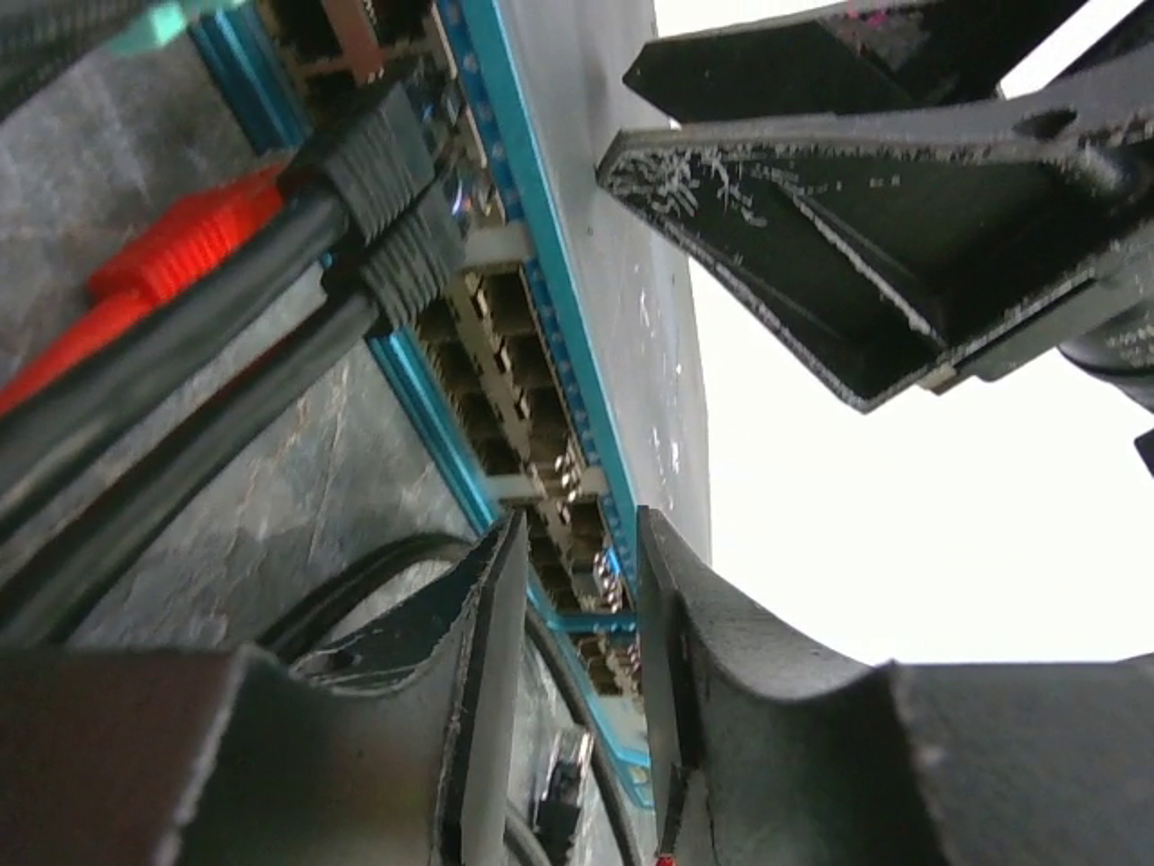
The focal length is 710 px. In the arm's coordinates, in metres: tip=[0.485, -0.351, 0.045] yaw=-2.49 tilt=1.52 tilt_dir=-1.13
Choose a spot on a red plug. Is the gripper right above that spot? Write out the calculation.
Red plug: pixel (202, 230)
Spot straight below the gripper: (429, 538)
Error right in the picture ≈ -0.088 m
Error up in the picture ≈ 0.008 m
Picture right, in the arm's axes = (cos(yaw), sin(yaw)) = (cos(-2.49), sin(-2.49)) = (-0.795, -0.606)
Picture up, in the arm's axes = (-sin(yaw), cos(yaw)) = (0.606, -0.795)
Move = error right × picture right + error up × picture up = -0.088 × (-0.795, -0.606) + 0.008 × (0.606, -0.795) = (0.075, 0.047) m
Goal = tip + move = (0.485, -0.351) + (0.075, 0.047) = (0.560, -0.304) m
Distance to move = √(0.075² + 0.047²) = 0.089 m
Lined up (within 0.02 m)? 0.089 ≥ 0.02, so no
